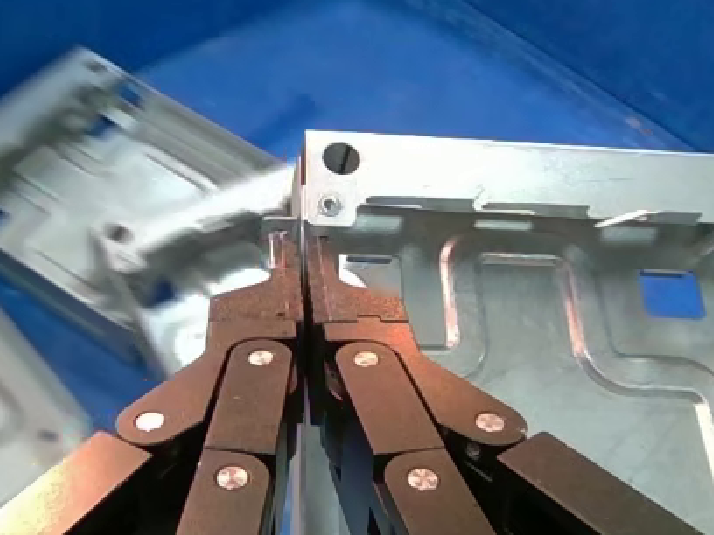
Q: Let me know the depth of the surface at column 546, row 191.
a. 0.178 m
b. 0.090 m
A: a. 0.178 m
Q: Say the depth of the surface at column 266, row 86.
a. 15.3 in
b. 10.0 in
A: a. 15.3 in
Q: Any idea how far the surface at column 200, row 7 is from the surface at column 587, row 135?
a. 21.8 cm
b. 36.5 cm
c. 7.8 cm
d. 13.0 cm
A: a. 21.8 cm
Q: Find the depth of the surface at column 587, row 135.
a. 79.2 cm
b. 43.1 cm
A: b. 43.1 cm
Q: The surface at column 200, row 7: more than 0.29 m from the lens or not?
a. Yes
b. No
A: a. Yes
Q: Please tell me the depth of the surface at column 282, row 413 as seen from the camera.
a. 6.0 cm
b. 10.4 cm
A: b. 10.4 cm
